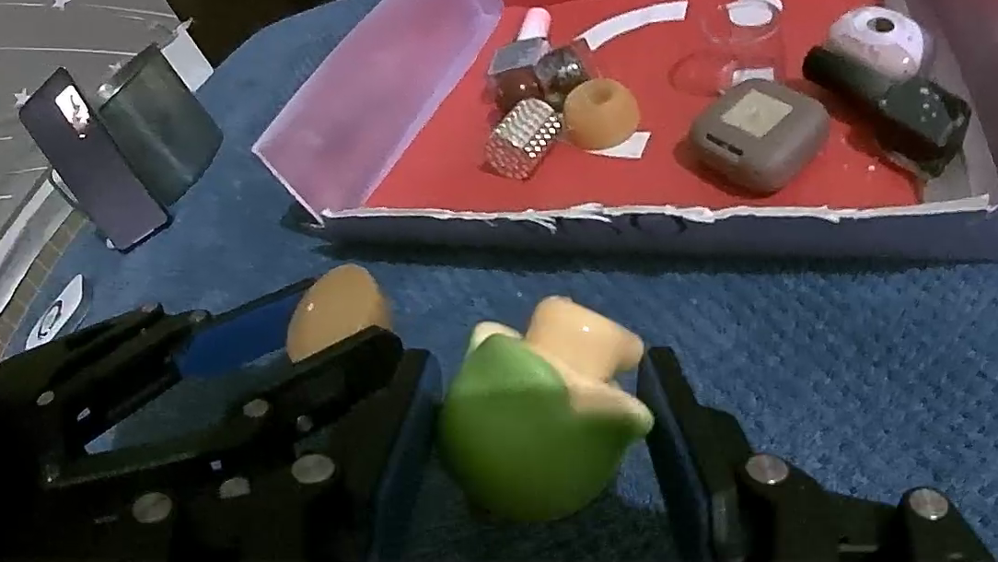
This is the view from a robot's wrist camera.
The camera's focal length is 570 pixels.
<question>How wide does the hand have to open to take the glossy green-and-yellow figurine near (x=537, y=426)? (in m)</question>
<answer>0.03 meters.</answer>
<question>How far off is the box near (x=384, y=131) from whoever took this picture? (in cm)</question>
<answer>31 centimeters.</answer>
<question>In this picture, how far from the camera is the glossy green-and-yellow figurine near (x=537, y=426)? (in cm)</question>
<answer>10 centimeters.</answer>
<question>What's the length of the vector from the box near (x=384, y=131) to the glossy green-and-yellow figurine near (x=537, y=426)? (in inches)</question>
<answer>10 inches.</answer>
